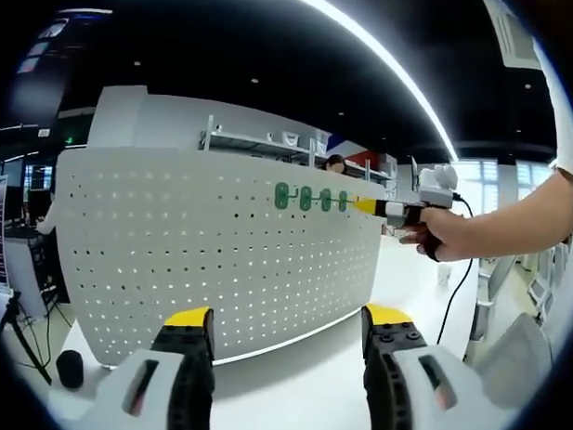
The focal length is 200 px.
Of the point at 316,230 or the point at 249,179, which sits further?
the point at 316,230

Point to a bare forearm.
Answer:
[520, 217]

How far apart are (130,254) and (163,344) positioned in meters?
0.210

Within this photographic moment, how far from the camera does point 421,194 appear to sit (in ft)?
0.892

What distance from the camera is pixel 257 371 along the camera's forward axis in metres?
0.273

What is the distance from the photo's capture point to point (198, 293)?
0.259m

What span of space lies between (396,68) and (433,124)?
7.519 feet

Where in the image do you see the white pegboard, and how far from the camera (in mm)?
[201, 259], 259 mm

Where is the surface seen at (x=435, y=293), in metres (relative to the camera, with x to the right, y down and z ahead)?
(0.574, 0.302, 0.552)

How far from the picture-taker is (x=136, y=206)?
20.2cm

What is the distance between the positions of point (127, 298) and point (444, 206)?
51.5 centimetres

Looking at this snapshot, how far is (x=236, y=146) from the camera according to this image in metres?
2.527

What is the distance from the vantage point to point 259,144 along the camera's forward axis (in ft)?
8.218

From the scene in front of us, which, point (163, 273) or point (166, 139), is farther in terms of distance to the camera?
point (166, 139)

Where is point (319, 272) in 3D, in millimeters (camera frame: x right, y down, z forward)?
(67, 119, 392)

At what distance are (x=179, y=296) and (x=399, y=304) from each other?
2.062ft

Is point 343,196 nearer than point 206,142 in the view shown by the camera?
Yes

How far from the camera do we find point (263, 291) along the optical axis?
32.2 cm

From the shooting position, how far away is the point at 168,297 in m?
0.233
